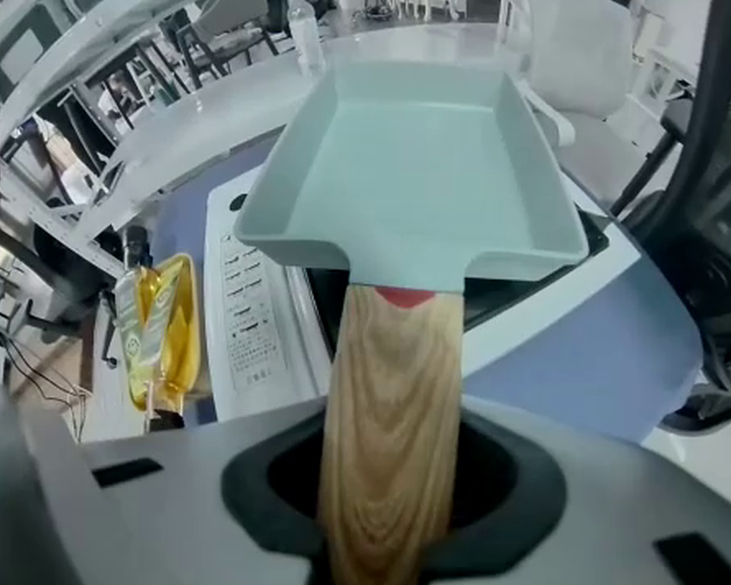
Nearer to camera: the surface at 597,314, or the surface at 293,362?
surface at 293,362

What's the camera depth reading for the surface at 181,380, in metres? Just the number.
0.196

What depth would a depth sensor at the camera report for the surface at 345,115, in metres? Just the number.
0.176

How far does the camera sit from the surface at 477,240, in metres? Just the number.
0.132

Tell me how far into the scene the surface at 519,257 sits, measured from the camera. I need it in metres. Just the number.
0.096

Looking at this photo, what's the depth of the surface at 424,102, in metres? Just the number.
0.172

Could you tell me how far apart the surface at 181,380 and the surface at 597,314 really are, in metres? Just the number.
0.390

